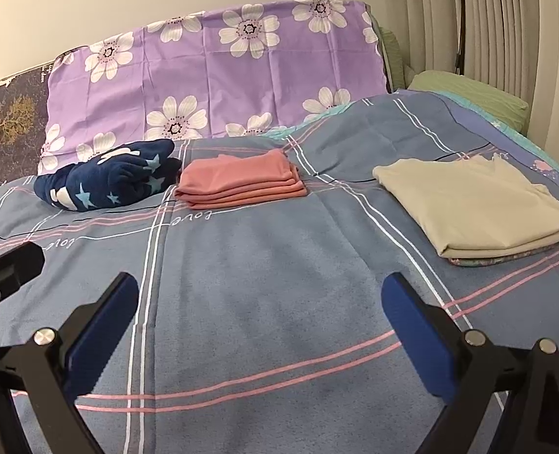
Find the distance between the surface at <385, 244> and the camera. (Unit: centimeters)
33.7 cm
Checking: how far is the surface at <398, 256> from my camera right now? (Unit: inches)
12.5 in
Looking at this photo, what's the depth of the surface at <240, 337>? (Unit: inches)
10.9 in
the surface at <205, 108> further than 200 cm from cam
nope
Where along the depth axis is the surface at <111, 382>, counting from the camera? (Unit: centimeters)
23.3 cm
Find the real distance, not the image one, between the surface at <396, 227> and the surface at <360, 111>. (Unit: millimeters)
498 mm
